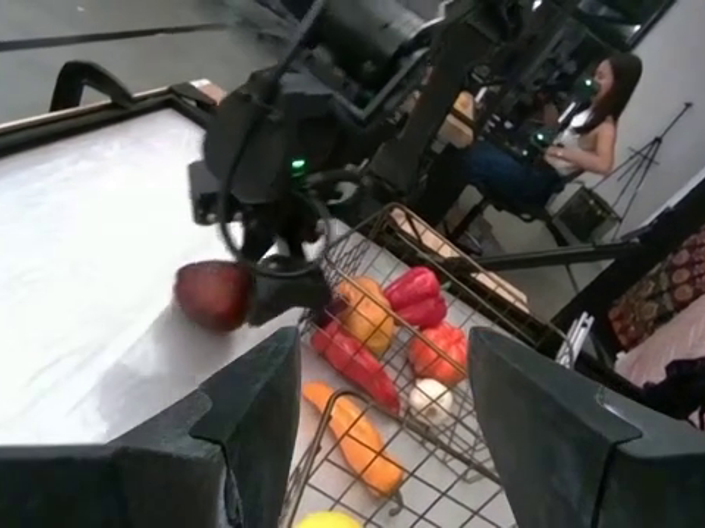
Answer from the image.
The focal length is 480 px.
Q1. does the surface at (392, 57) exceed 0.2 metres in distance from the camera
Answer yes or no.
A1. yes

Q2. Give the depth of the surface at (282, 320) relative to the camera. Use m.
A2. Roughly 0.526 metres.

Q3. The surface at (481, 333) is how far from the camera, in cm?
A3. Around 10.1 centimetres.

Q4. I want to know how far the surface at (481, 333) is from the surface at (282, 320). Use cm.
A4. Best guess: 44.0 centimetres.

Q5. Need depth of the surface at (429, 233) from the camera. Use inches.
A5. Close to 33.5 inches.

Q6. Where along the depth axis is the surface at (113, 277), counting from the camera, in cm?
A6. About 44.3 centimetres.

